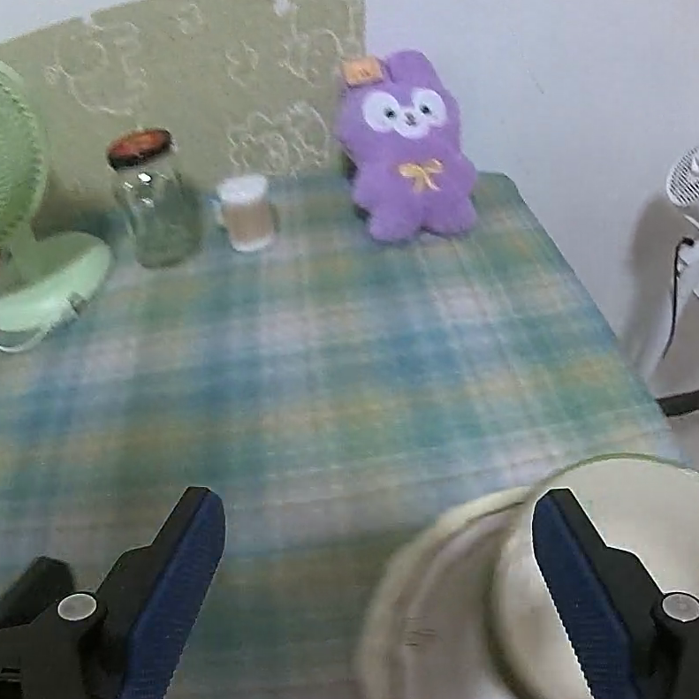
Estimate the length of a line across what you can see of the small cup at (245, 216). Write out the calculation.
True span ≈ 8.3 cm
Endpoints: (240, 176), (251, 251)
Span in the image = sqrt((251 - 240)^2 + (251 - 176)^2) = 76 px
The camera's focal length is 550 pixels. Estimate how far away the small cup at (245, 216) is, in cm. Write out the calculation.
Depth = focal length * true span / span in the image = 550 * 8.3 / 76 = 60.1 cm
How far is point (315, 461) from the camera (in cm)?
39.6
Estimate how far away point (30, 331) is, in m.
0.51
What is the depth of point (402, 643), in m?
0.25
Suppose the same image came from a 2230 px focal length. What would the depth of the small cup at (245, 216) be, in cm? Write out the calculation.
Depth = focal length * true span / span in the image = 2230 * 8.3 / 76 = 243.5 cm
